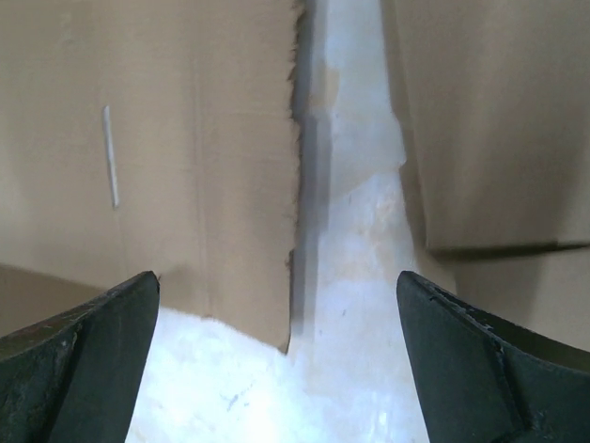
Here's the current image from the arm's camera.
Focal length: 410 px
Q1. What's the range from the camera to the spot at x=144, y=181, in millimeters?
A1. 231

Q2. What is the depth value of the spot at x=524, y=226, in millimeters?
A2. 130

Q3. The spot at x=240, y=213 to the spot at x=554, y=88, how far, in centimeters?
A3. 14.3

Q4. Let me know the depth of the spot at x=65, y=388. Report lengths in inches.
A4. 3.3

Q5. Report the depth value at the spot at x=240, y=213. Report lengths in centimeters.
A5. 21.0

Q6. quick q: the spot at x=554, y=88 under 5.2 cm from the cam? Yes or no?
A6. No.

